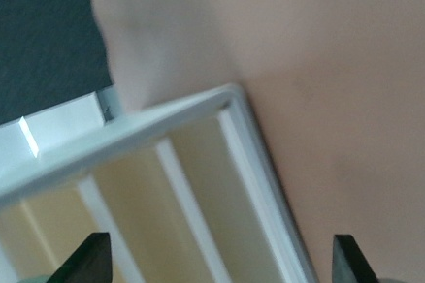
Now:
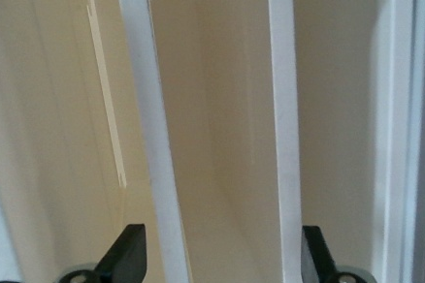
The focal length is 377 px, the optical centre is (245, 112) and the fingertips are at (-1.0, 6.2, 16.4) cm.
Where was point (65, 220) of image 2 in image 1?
out of view
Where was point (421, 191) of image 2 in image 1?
[287, 225]
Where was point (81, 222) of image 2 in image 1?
out of view
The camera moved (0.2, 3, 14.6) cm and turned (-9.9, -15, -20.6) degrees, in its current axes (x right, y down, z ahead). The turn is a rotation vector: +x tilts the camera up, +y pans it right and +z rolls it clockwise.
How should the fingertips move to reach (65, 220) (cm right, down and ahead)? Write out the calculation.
In image 1: out of view, so can't triangulate
Depth ≈ 21.3 cm
Right of the camera ≈ -10.3 cm
Down from the camera ≈ 6.2 cm
Offset = (right, down, depth) − fingertips = (-10.3, 6.2, 21.3) − (-1.0, 6.2, 16.4) = (-9.3, 0.0, 4.9) cm
Between the fingers? no
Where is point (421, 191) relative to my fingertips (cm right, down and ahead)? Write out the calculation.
In image 1: (287, 225)
Lens distortion: small
Corrected for the turn = (287, 225) rotated by (9.9, 15, 20.6) degrees = (354, 187)
Parallax in x = 354 − 421 = -67 px
Pixels from centre = 354 − 245 = 109 px
Depth = (focal length × move right − pixels from centre × move ahead) / parallax = (377 × 0.2 − 109 × 14.6) / (-67) = (75.4 − 1591.4) / (-67) = -1516 / (-67) = 22.6 cm
Right of the camera = (x − centre x) × depth / focal length = (421 − 245) × 22.6 / 377 = 10.6 cm
Down from the camera = (y − centre y) × depth / focal length = (191 − 112) × 22.6 / 377 = 4.7 cm
Offset = (right, down, depth) − fingertips = (10.6, 4.7, 22.6) − (-1.0, 6.2, 16.4) = (11.6, -1.5, 6.2) cm
Between the fingers? no
